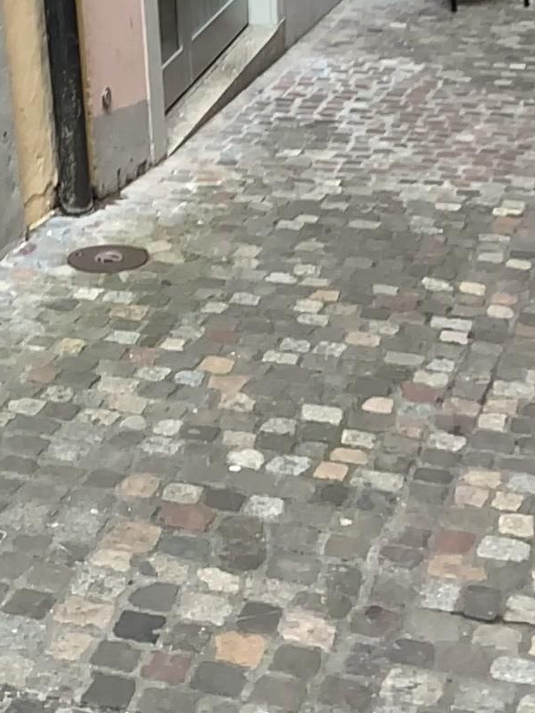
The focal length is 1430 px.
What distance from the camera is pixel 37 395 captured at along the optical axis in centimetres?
360

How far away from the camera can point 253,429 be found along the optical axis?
346 centimetres

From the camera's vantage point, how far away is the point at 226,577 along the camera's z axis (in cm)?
285

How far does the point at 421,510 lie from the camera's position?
10.2 feet

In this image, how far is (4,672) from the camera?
2.54 metres

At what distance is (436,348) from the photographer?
13.1 feet

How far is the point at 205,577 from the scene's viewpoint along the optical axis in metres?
2.85

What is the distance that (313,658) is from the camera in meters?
2.62
